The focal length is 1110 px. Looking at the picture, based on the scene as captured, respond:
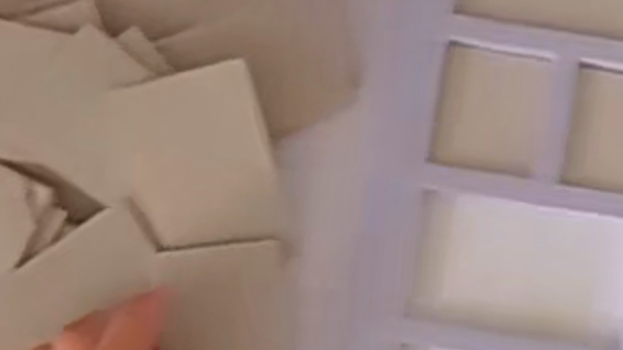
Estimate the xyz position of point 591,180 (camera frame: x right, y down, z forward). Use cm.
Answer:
(11.8, 0.2, 46.9)

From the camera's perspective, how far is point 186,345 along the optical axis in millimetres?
449

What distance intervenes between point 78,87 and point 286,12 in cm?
9.1

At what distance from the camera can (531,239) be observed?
0.461 metres

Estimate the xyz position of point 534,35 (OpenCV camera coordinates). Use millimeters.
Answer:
(95, -60, 476)

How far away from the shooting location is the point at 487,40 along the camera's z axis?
1.555 feet

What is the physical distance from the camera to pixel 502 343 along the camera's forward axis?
45.4 centimetres

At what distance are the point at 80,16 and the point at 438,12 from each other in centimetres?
14.9

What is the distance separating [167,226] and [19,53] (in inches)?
3.48

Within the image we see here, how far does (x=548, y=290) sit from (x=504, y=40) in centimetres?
10.7

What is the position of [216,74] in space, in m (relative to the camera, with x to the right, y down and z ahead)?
(-0.037, -0.039, 0.437)

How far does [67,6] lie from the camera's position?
436 millimetres

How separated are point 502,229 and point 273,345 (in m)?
0.107

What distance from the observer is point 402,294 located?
45.8 centimetres

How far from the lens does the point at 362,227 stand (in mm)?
460

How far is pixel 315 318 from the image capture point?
1.490ft

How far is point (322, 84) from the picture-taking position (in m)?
0.466

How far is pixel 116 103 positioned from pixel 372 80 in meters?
0.108
